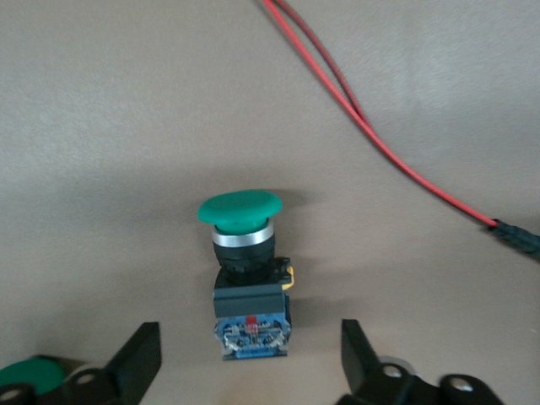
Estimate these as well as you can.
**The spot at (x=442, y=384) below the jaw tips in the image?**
yes

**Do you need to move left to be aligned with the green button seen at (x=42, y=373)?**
yes

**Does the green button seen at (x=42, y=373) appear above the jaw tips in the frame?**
no

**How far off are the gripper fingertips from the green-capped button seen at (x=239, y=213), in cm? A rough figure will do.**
6

